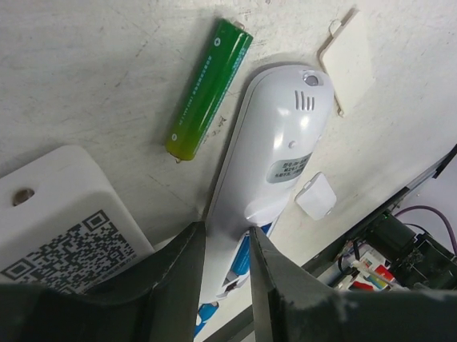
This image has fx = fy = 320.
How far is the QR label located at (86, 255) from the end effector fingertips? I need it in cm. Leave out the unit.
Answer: 7.5
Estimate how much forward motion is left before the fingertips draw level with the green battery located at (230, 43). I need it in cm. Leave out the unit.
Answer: 0.5
